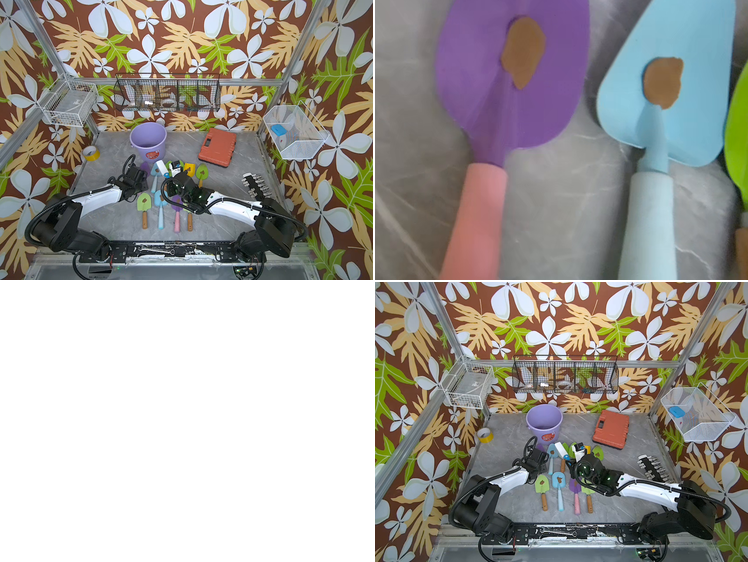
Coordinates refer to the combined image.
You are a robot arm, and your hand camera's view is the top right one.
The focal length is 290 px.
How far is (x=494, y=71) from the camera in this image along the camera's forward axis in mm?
125

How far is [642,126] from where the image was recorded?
0.168 meters

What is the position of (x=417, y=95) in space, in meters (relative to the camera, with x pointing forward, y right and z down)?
(0.119, -0.063, -0.019)

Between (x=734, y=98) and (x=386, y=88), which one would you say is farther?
(x=734, y=98)

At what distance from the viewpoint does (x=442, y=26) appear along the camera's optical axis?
5.03 inches

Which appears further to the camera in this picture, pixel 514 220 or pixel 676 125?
pixel 676 125

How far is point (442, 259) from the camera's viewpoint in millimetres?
116

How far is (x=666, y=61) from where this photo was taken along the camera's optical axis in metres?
0.175

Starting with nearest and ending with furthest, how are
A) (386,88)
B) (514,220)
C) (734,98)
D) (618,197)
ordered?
(386,88)
(514,220)
(618,197)
(734,98)

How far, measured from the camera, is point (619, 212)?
0.526 feet

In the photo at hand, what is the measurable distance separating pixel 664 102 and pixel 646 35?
0.112 ft

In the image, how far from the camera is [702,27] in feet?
0.579

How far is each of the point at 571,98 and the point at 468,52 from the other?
0.050m

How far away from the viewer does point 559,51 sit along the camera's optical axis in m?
0.133

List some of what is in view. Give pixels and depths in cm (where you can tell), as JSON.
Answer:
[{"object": "light-blue trowel", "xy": [667, 67], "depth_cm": 17.6}, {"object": "purple trowel", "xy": [483, 202]}]

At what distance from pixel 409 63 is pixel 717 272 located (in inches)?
7.29

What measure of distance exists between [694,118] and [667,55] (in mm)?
33

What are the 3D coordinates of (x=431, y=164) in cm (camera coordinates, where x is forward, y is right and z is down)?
(11.8, -5.6, 1.0)
